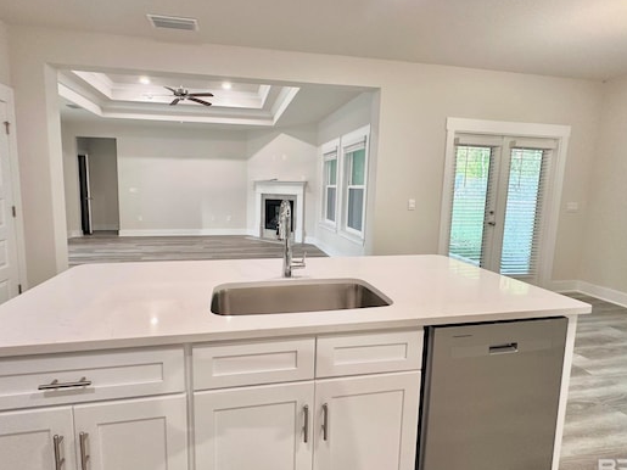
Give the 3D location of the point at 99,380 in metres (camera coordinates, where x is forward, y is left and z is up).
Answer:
(1.01, 0.67, -0.45)

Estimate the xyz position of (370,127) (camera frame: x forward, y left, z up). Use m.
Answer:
(4.06, -0.68, 1.33)

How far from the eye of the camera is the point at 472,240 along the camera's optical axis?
14.1ft

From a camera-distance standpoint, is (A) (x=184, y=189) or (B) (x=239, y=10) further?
(A) (x=184, y=189)

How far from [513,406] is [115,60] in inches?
150

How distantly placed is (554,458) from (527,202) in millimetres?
3550

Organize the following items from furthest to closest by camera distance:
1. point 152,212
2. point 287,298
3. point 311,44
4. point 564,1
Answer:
point 152,212 → point 311,44 → point 564,1 → point 287,298

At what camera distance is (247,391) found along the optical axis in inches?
45.6

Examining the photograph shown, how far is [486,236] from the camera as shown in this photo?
431cm

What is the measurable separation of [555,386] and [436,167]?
285 centimetres

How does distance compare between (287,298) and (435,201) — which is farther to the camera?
(435,201)

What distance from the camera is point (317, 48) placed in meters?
3.24

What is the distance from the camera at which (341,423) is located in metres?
1.28

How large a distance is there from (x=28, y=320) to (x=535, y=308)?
1.85m

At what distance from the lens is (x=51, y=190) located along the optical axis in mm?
2941

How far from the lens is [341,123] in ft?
18.7

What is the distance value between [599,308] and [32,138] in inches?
246

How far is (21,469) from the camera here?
1.00m

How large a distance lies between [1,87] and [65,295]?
2.52 m

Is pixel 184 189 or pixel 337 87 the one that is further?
pixel 184 189

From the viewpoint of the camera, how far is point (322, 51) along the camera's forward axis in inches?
131

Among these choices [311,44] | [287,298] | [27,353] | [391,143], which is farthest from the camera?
[391,143]

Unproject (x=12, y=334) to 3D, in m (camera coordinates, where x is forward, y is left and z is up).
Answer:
(0.96, 0.91, -0.30)
